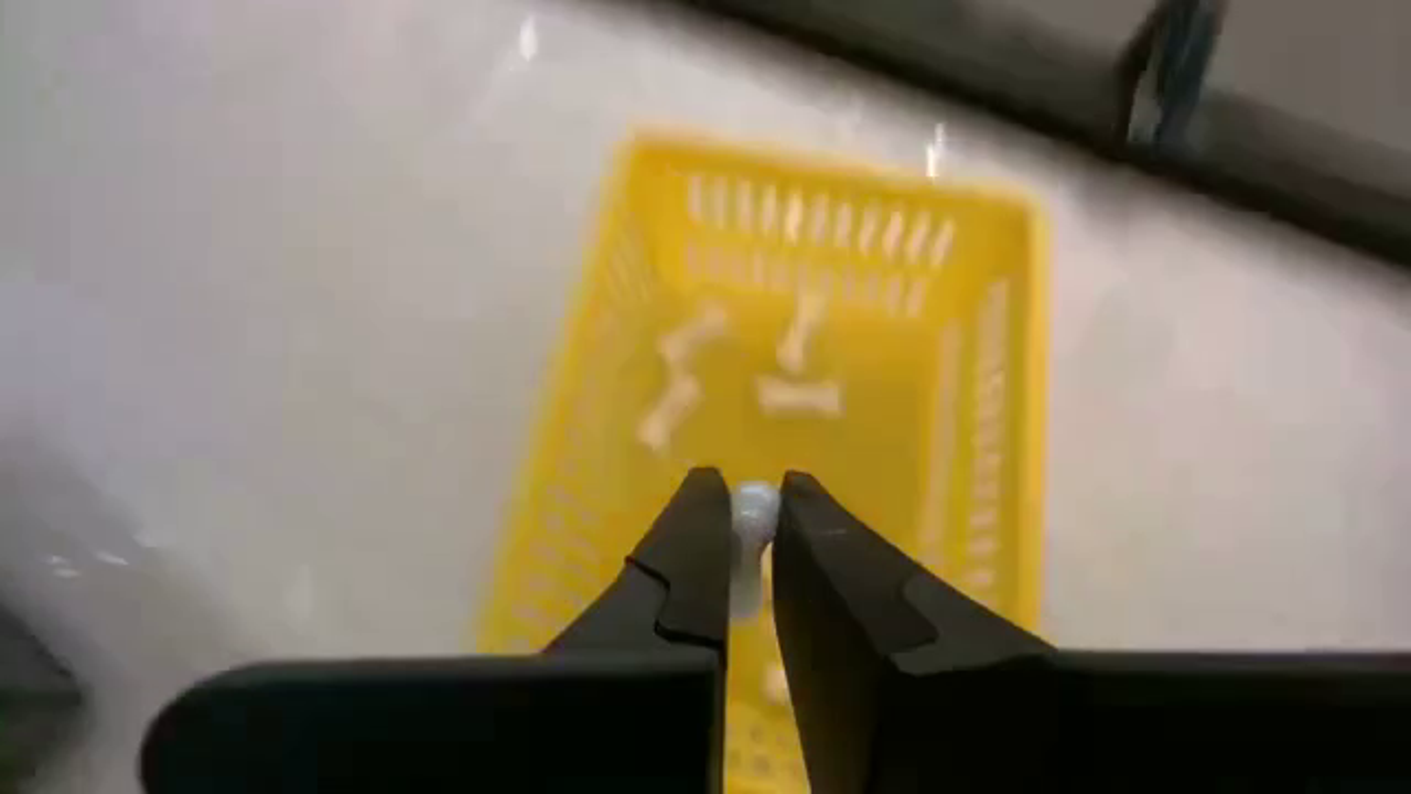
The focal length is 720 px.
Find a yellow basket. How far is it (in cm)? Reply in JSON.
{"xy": [772, 420], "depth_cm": 21.7}
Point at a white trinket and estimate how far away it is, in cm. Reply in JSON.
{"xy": [750, 512], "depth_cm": 9.8}
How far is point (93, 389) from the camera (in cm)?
22.5
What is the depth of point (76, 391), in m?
0.22
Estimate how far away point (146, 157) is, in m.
0.26
